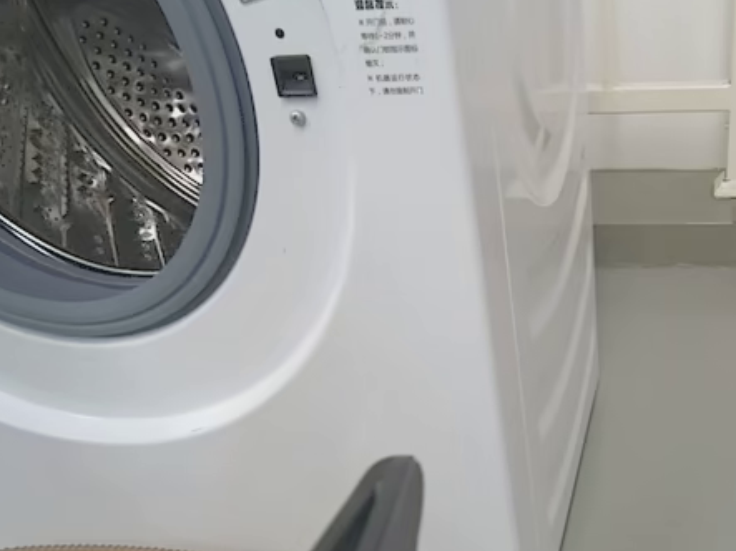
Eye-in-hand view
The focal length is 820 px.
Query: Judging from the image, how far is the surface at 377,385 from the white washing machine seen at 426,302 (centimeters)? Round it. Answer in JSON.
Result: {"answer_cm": 7}
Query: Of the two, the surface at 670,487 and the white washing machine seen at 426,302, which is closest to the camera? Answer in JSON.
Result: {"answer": "white washing machine seen at 426,302"}
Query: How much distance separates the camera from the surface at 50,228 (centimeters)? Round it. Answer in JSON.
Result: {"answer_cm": 69}
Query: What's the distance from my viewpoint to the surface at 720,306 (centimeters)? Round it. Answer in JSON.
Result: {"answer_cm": 104}
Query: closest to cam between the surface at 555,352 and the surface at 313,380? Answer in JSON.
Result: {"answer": "surface at 313,380"}
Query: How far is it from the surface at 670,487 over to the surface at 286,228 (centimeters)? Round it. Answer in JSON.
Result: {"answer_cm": 47}
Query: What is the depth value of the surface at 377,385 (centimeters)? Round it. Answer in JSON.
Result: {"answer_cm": 51}
